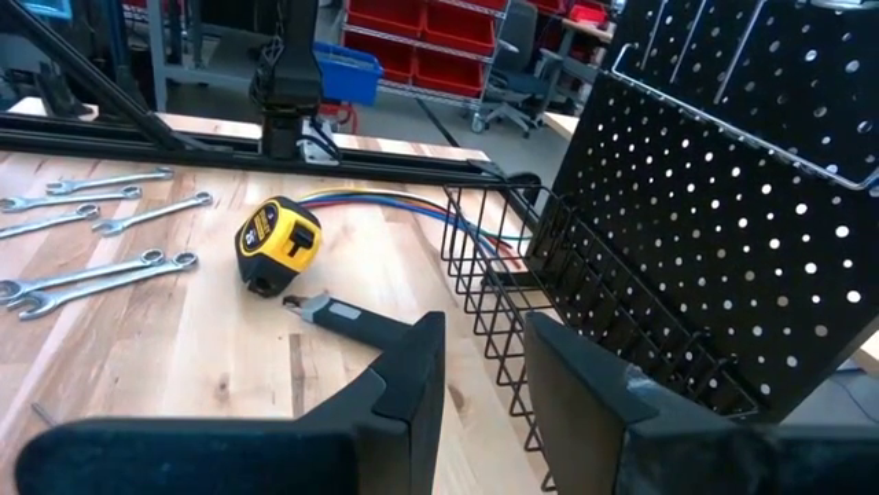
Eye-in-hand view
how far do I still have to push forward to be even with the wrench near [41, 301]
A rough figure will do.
23 centimetres

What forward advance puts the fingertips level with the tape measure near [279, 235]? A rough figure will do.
29 centimetres

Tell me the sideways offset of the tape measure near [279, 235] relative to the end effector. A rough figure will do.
left 16 centimetres

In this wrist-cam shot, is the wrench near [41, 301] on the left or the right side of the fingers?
left

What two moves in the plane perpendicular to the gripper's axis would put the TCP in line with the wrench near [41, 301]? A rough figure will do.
left 34 centimetres and down 11 centimetres

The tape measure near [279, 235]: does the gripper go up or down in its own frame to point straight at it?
down

